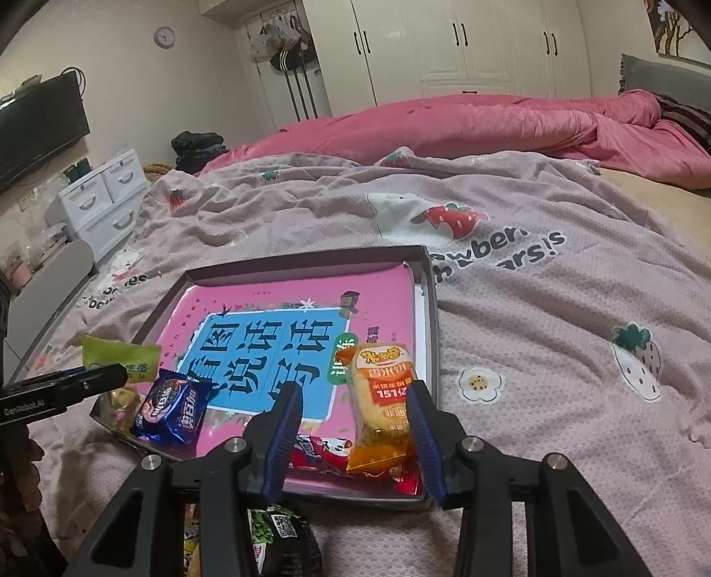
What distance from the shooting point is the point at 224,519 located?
0.044 m

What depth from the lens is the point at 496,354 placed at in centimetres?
19.7

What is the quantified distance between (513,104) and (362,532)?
1.458 meters

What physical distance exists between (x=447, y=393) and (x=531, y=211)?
0.910ft

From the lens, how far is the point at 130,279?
1.269 feet

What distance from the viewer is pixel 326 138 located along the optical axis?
25.11 inches

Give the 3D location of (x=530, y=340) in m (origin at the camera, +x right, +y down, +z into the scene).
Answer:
(0.137, 0.038, 0.198)

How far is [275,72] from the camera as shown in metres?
2.533

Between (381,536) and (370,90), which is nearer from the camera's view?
(381,536)

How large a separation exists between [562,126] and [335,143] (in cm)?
60.1

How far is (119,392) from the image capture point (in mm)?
190

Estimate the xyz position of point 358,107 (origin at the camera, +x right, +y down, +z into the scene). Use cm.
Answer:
(2.2, -158.9, 221.8)

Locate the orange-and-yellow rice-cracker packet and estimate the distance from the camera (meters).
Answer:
[382,399], 0.147 meters

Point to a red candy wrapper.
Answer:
[324,448]

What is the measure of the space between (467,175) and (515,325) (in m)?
0.286

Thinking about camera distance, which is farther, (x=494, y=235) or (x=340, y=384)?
(x=494, y=235)

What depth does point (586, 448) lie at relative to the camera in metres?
0.114

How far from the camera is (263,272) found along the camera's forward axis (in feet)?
1.111

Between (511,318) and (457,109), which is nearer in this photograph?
(511,318)
